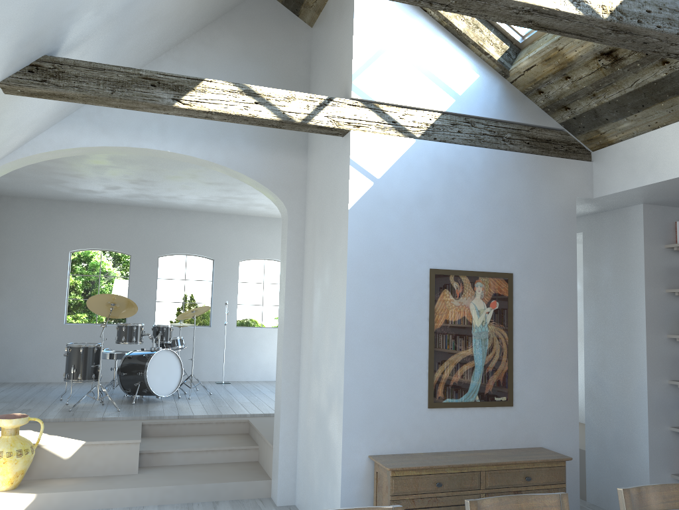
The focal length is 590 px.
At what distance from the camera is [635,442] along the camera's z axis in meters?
5.13

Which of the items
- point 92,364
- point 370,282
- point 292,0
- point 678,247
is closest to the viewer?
point 370,282

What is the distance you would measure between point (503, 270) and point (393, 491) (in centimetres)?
191

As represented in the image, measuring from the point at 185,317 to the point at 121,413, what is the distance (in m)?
2.01

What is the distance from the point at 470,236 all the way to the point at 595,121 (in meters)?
1.39

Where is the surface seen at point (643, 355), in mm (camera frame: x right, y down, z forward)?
(2641, 873, 5108)

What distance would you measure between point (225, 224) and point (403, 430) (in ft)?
22.6

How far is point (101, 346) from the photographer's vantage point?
7.62m

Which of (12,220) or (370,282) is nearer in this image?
(370,282)

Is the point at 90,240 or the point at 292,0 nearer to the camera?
the point at 292,0

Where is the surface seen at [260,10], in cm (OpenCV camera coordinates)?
(-76, -232, 560)

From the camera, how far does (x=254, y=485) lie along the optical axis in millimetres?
5453

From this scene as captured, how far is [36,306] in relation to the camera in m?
9.42

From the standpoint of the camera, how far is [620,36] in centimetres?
286

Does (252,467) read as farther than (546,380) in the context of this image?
Yes

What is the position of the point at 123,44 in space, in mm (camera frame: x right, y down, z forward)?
(-1655, -1614, 4508)

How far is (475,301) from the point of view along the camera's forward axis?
15.1 ft

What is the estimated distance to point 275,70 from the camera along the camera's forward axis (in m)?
5.60

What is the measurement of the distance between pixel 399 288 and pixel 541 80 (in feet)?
6.61

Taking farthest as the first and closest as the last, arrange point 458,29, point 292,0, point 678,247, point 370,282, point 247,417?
1. point 247,417
2. point 292,0
3. point 678,247
4. point 458,29
5. point 370,282

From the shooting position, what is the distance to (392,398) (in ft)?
14.2

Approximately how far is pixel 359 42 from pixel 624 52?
1867 millimetres

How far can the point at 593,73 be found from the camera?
4.31 m
